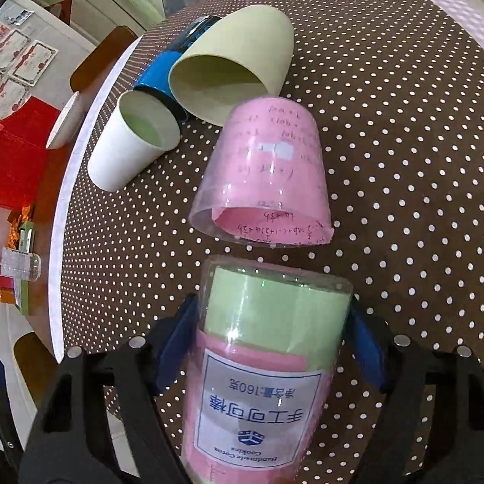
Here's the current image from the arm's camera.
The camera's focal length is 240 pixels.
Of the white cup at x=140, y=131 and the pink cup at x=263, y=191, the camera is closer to the pink cup.
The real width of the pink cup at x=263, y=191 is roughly 5.7 centimeters.
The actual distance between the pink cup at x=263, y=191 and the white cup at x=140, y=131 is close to 14.9 centimeters.
